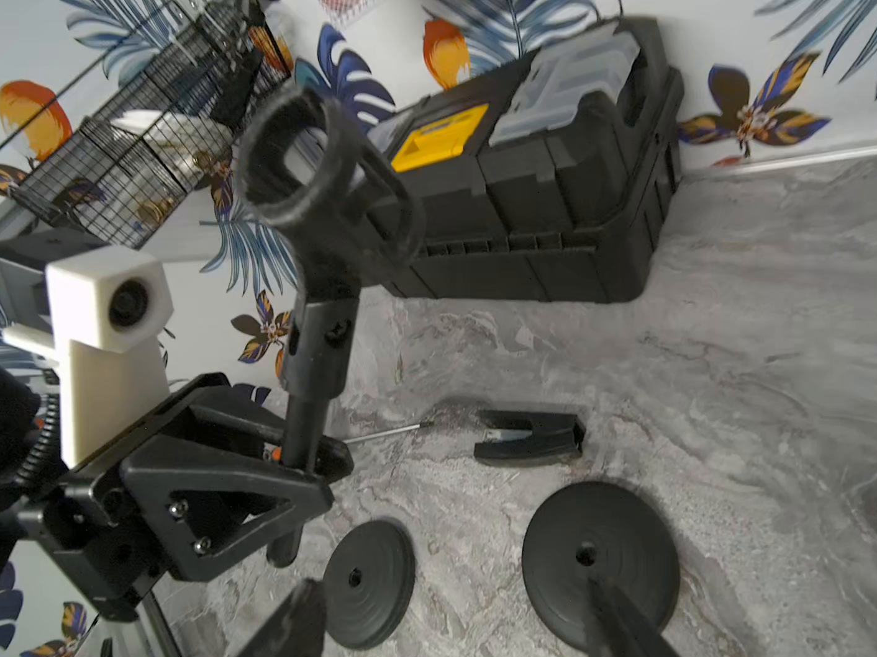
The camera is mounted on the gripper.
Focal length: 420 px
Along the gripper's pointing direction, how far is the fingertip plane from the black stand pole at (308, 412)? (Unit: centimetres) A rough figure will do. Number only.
8
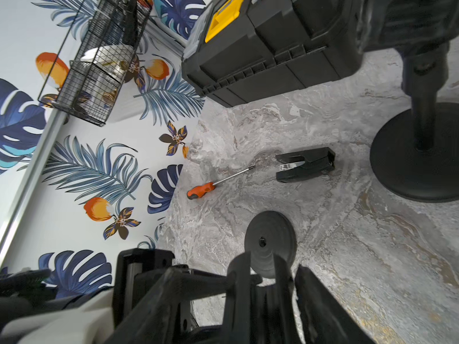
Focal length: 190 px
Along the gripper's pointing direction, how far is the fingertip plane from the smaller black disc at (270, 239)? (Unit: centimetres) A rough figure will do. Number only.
19
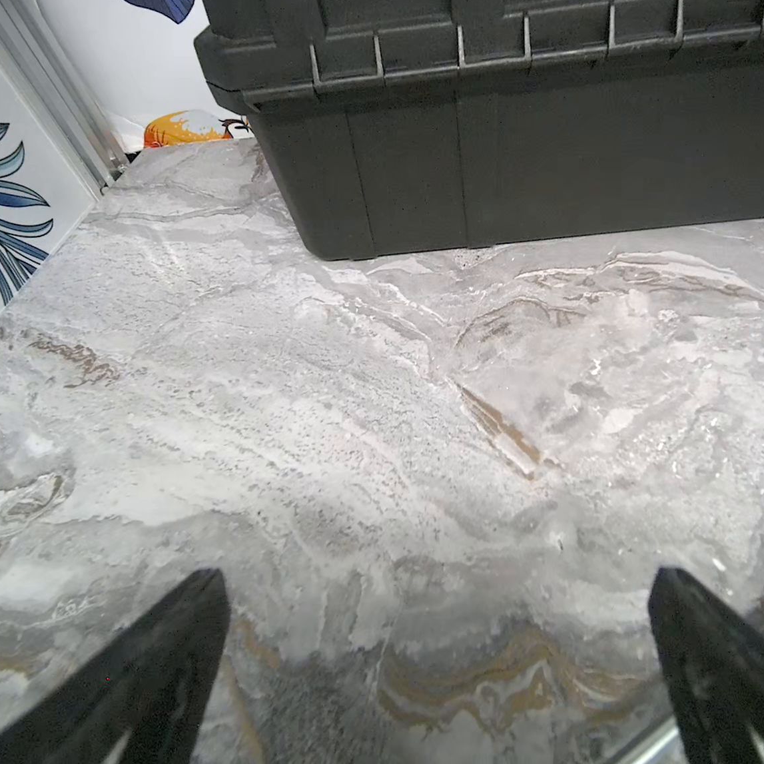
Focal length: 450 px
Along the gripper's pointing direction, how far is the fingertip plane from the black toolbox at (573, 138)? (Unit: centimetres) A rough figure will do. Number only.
15
